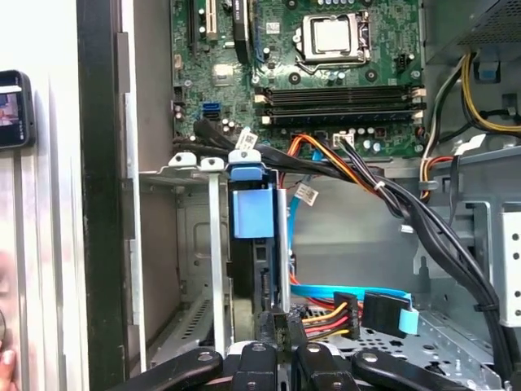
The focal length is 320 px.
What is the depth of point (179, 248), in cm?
33.0
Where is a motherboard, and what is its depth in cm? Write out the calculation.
Position in the image: (328, 69)
Edge pixels: (172, 78), (422, 78)
Span in the image = 422 − 172 = 250 px
Real span ≈ 24.5 cm
Distance from the camera = focal length × real span / span in the image = 320 × 24.5 / 250 = 31.4 cm
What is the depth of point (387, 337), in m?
0.25
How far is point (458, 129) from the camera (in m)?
0.32
